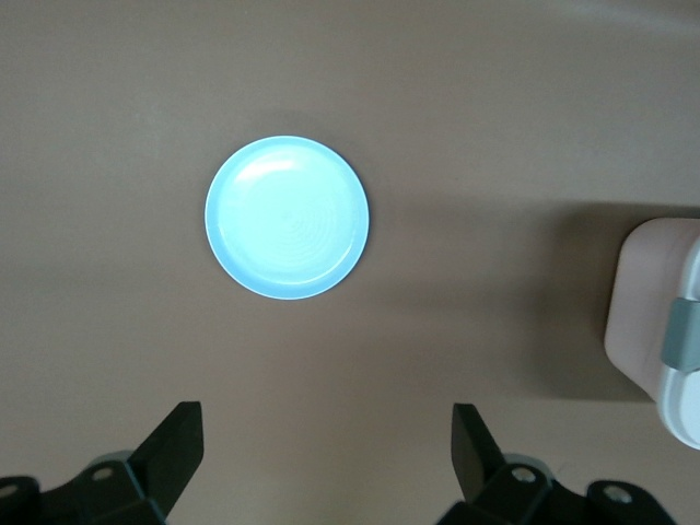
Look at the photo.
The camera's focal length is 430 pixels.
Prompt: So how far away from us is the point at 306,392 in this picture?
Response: 544 millimeters

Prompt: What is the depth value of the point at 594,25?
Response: 466 millimeters

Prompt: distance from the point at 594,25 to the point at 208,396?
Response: 632 millimeters

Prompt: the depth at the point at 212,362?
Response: 533 millimeters

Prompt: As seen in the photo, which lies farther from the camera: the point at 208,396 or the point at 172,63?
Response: the point at 208,396

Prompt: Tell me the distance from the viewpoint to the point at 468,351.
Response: 539 millimeters

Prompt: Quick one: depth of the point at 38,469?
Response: 558 millimeters

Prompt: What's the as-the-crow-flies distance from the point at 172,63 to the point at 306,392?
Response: 417 millimeters

